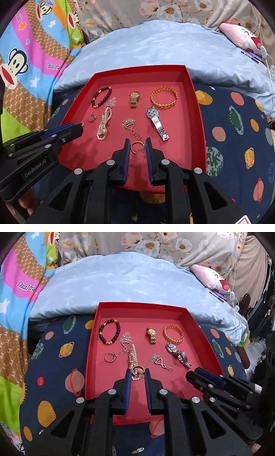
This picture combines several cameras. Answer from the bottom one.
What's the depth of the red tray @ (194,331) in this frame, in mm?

248 millimeters

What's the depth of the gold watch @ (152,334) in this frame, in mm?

232 millimeters

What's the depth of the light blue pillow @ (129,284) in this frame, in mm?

340 millimeters

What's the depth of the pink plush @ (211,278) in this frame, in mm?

607 millimeters

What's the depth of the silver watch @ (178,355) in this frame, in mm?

212 millimeters

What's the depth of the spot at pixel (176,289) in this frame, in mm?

400 millimeters

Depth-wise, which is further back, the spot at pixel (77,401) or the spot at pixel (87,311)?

the spot at pixel (87,311)

